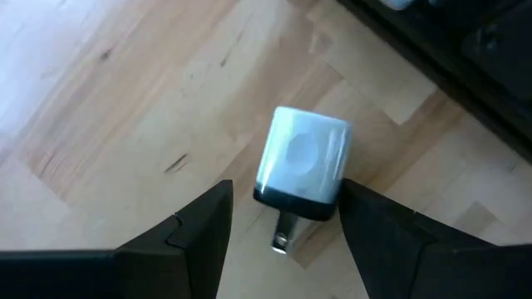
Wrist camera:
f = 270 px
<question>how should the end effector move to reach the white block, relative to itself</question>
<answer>That's 0.2 cm right, 1.8 cm up and 1.4 cm back.</answer>
